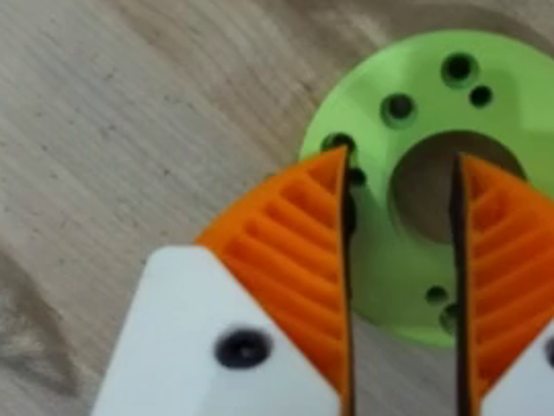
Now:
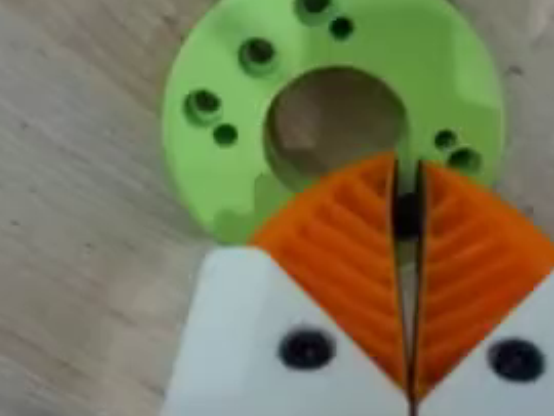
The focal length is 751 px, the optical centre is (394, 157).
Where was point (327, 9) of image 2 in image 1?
[459, 82]
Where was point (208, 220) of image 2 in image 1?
hidden
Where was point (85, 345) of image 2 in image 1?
hidden
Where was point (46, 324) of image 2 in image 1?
hidden
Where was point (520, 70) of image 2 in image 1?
out of view
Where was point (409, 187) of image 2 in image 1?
moved
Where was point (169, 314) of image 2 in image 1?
hidden
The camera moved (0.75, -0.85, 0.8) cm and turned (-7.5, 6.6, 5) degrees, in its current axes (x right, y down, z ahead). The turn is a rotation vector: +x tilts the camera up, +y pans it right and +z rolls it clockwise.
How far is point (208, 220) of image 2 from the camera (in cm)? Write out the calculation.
Same point in image 1: hidden, so can't triangulate
Estimated depth: about 20.5 cm
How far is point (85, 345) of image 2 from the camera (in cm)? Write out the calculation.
Same point in image 1: hidden, so can't triangulate
Estimated depth: about 22.9 cm
